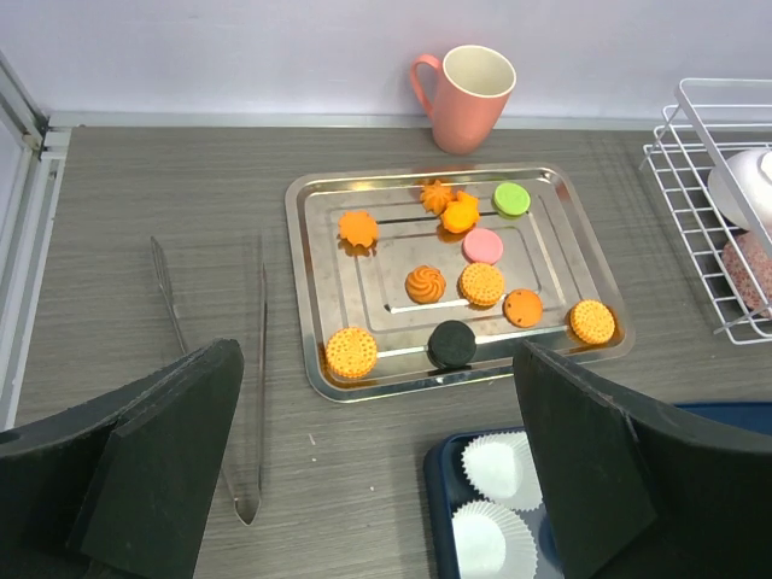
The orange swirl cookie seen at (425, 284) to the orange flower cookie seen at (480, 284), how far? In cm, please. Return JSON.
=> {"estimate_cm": 6.0}
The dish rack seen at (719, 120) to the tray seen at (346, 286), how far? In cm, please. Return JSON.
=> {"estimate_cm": 60.0}
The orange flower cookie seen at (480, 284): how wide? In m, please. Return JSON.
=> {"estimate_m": 0.047}
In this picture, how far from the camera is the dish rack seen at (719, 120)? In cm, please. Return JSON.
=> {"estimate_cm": 67.1}
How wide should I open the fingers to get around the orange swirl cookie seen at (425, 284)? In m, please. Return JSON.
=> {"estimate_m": 0.040}
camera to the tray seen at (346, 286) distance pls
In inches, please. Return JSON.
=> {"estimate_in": 19.1}
